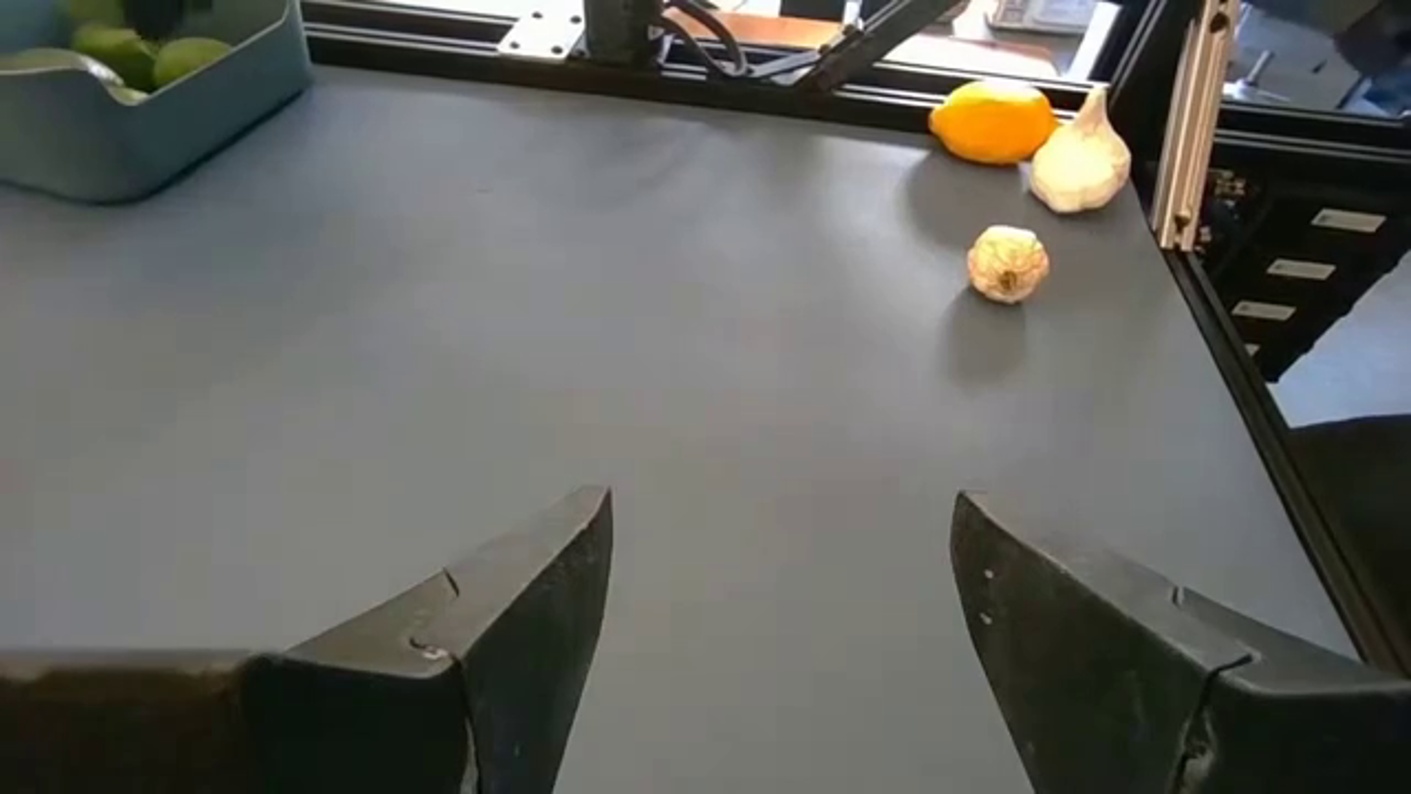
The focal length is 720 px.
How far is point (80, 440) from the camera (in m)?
0.29
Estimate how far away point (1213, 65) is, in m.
0.42
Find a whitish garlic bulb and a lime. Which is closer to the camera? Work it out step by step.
Whitish garlic bulb: at (1006, 252), depth: about 36.3 cm
Lime: at (188, 54), depth: about 42.5 cm
Depths: 36.3 < 42.5
Closer: whitish garlic bulb
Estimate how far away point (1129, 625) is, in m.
0.07
